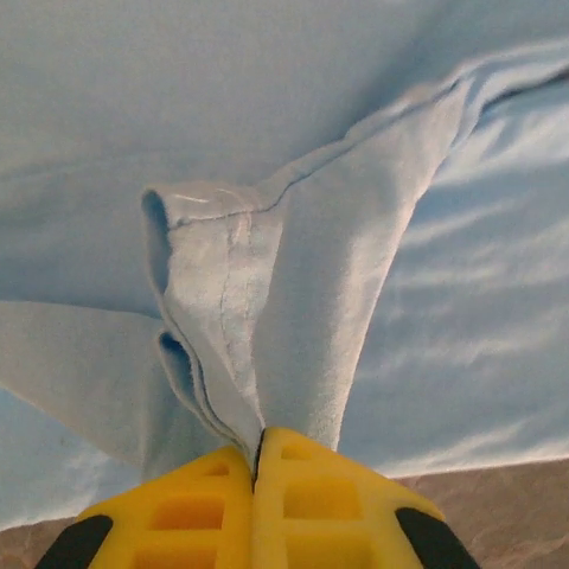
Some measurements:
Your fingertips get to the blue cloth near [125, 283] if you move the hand 42 mm left, 7 mm up and 65 mm forward.
